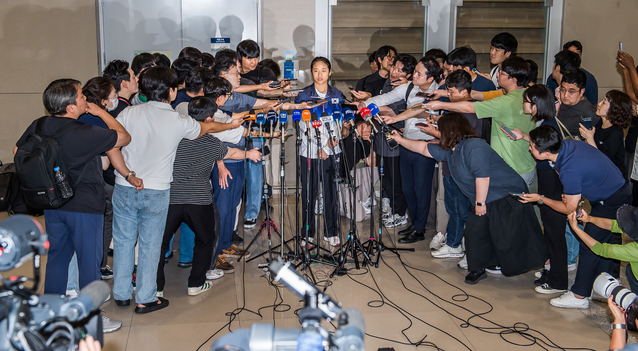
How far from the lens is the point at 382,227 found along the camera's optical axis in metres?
5.00

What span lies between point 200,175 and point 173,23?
3.63 meters

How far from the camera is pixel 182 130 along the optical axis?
2969 millimetres

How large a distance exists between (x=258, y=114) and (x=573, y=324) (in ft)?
8.03

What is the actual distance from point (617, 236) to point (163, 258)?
9.66ft

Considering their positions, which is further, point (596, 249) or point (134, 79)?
point (134, 79)

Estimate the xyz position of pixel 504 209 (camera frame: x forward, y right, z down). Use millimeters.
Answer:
(3564, 1330, 241)

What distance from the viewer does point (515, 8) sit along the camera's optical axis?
6.48 m

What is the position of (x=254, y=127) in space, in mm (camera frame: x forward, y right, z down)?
(4652, -604, -452)

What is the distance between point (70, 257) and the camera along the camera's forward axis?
295 cm

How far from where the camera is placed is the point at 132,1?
19.9ft

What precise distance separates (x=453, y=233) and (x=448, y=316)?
1.22 metres

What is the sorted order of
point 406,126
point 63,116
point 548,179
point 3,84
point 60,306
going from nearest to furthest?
point 60,306
point 63,116
point 548,179
point 406,126
point 3,84

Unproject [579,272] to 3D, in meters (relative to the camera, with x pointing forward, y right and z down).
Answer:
(3.26, 1.71, 0.63)

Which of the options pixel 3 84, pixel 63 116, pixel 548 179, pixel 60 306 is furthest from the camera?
pixel 3 84

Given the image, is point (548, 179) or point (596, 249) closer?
point (596, 249)

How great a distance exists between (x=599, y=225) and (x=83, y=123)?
3.05m

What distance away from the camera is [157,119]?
290 centimetres

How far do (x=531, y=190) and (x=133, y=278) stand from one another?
325 cm

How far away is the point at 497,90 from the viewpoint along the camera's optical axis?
13.9 feet

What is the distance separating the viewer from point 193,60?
4.26 metres

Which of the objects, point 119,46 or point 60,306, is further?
point 119,46

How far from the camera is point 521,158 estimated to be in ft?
12.3
